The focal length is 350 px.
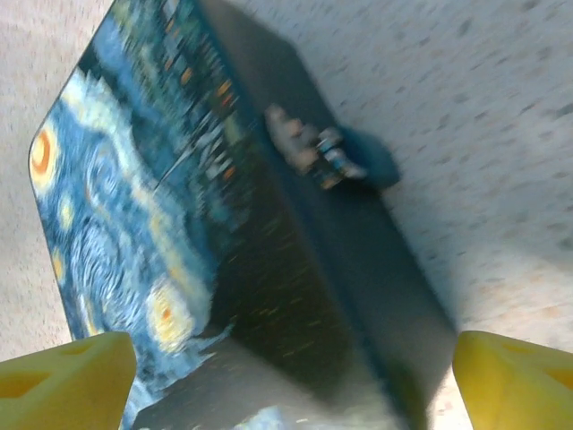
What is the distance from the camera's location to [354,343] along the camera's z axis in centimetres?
7.9

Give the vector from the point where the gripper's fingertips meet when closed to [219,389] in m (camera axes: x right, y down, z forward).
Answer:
(-0.021, 0.014, 0.007)

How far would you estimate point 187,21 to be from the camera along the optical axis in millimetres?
106

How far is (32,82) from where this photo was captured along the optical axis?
1.156ft

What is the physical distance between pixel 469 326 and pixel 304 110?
0.102 metres

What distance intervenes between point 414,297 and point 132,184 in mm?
105

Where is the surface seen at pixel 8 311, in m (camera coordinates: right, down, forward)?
(-0.321, 0.107, 0.399)

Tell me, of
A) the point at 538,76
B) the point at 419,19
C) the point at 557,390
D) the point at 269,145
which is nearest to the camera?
the point at 557,390

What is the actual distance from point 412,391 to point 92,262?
123 millimetres

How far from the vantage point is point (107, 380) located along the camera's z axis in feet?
0.270

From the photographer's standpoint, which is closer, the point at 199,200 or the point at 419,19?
the point at 199,200

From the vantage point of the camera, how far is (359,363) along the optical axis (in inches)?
3.05

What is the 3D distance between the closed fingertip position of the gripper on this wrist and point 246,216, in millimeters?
37

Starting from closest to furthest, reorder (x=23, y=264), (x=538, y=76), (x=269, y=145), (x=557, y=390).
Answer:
(x=557, y=390) → (x=269, y=145) → (x=538, y=76) → (x=23, y=264)

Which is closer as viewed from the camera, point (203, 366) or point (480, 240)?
point (203, 366)

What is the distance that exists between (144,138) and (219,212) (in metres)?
0.043

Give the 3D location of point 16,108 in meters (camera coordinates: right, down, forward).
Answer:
(-0.296, -0.120, 0.378)

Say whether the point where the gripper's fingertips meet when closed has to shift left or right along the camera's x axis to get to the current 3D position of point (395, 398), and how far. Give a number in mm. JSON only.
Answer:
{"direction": "right", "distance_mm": 22}

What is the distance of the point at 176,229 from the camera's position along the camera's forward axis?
0.359 ft

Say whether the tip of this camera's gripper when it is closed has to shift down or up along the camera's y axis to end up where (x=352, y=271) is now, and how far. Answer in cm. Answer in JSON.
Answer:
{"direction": "up", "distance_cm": 2.1}

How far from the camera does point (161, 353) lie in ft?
0.375

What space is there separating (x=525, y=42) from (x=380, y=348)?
0.379 ft

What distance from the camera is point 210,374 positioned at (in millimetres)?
102

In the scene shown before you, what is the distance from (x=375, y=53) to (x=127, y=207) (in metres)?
0.119

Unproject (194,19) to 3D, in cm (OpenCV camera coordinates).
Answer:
(-2.8, -6.0, 10.4)

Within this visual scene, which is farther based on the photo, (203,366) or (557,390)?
(203,366)

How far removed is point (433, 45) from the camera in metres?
0.137
